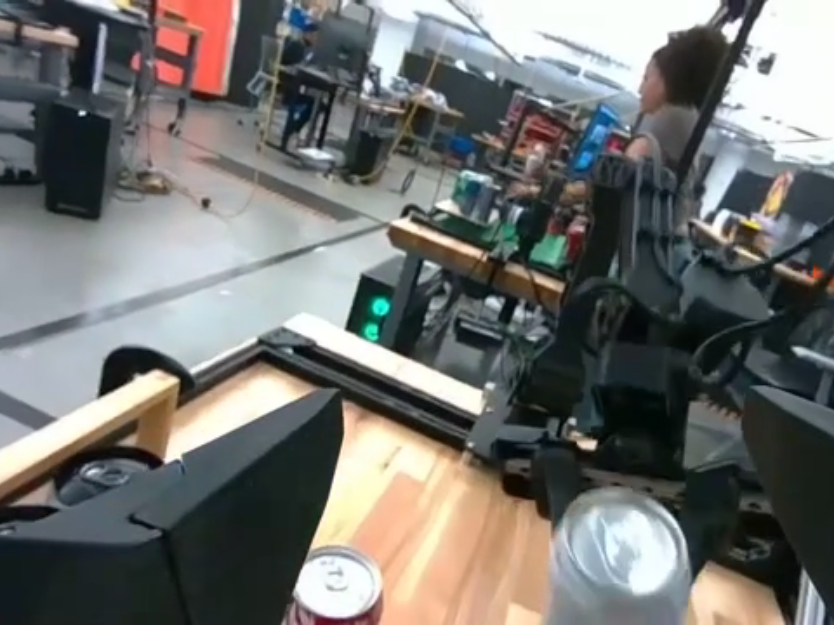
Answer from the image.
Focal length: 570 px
I can touch the silver lid at (622, 539) with my fingertips by moving 46 millimeters to the right, 123 millimeters down and 105 millimeters forward.
